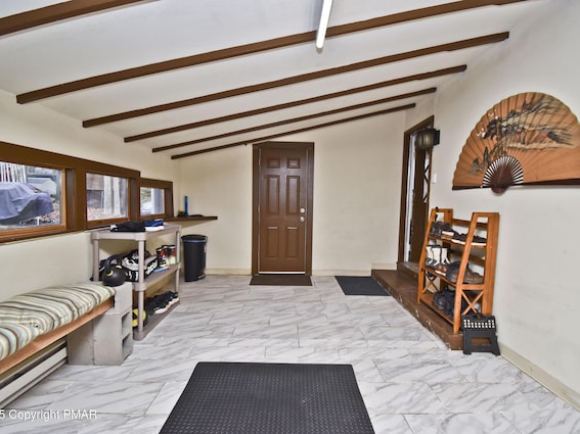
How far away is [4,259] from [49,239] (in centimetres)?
37

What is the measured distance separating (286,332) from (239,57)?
2.36 metres

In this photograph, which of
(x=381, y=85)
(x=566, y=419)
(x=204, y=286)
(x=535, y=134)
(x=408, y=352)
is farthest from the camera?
(x=204, y=286)

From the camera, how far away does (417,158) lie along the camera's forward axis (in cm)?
446

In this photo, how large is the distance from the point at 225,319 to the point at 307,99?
2481mm

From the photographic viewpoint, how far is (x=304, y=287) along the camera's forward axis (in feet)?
13.7

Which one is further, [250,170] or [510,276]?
[250,170]

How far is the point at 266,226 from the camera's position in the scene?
15.7ft

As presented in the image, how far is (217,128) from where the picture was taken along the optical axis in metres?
3.46

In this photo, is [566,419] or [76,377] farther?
[76,377]

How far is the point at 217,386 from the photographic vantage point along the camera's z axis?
195 centimetres

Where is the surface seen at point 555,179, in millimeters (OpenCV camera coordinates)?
(1751, -249, 1858)

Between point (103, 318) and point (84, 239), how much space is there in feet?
2.63

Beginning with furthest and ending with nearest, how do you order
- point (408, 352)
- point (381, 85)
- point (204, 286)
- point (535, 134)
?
point (204, 286), point (381, 85), point (408, 352), point (535, 134)

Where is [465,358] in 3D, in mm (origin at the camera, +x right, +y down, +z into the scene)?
(1413, 1141, 2280)

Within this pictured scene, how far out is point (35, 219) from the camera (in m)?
2.20

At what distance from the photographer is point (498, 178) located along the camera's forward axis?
2339 mm

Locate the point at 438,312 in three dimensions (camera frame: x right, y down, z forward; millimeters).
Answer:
(1448, 937, 2776)

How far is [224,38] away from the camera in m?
1.73

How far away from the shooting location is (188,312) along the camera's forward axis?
321cm

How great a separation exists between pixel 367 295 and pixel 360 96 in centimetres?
251

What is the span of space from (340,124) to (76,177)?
3543 millimetres

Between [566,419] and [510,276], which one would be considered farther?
[510,276]
